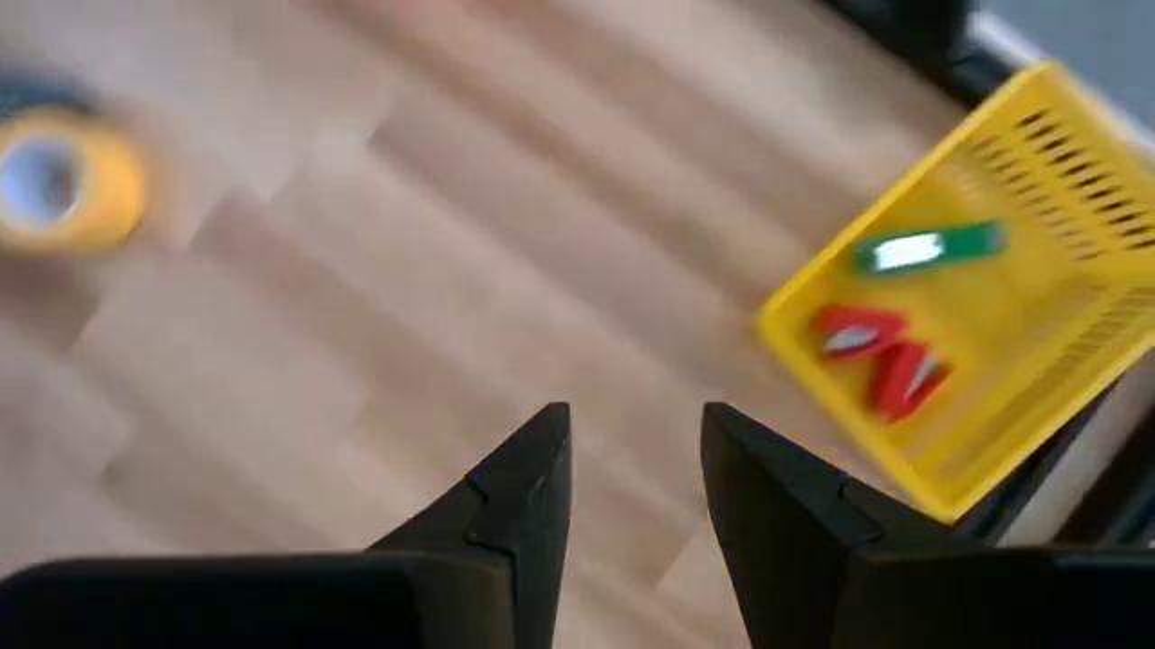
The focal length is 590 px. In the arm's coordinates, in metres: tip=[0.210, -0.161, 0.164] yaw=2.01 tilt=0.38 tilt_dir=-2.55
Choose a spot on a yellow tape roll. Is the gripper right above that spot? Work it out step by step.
Yellow tape roll: pixel (74, 190)
Where the gripper would land: (635, 369)
Offset right in the image ≈ -0.257 m
Offset up in the image ≈ 0.082 m
Image right, in the arm's axes = (cos(yaw), sin(yaw)) = (cos(2.01), sin(2.01)) = (-0.425, 0.905)
Image up, in the arm's axes = (-sin(yaw), cos(yaw)) = (-0.905, -0.425)
Move = offset right · image right + offset up · image up = -0.257 · (-0.425, 0.905) + 0.082 · (-0.905, -0.425) = (0.035, -0.267) m
Goal = tip + move = (0.210, -0.161) + (0.035, -0.267) = (0.245, -0.428) m
Length of the move = √(0.035² + (-0.267)²) = 0.269 m
Lined up (within 0.02 m)? 0.269 ≥ 0.02, so no
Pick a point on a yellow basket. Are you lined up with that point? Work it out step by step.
Yellow basket: pixel (1033, 318)
Where the gripper would land: (635, 369)
Offset right in the image ≈ 0.191 m
Offset up in the image ≈ 0.025 m
Image right, in the arm's axes = (cos(yaw), sin(yaw)) = (cos(2.01), sin(2.01)) = (-0.425, 0.905)
Image up, in the arm's axes = (-sin(yaw), cos(yaw)) = (-0.905, -0.425)
Move = offset right · image right + offset up · image up = 0.191 · (-0.425, 0.905) + 0.025 · (-0.905, -0.425) = (-0.104, 0.162) m
Goal = tip + move = (0.210, -0.161) + (-0.104, 0.162) = (0.106, 0.001) m
Length of the move = √((-0.104)² + 0.162²) = 0.193 m
Lined up (within 0.02 m)? 0.193 ≥ 0.02, so no
